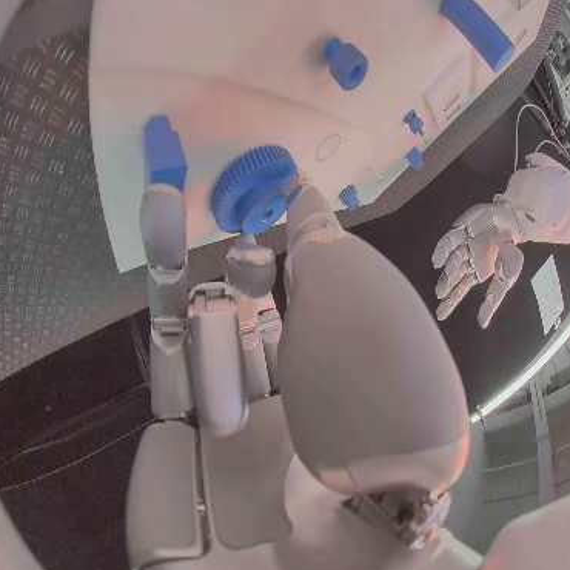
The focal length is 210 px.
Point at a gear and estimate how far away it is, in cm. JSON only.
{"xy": [251, 187], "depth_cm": 11.3}
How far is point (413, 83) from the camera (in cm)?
13.0
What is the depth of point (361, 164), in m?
0.213
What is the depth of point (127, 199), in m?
0.074
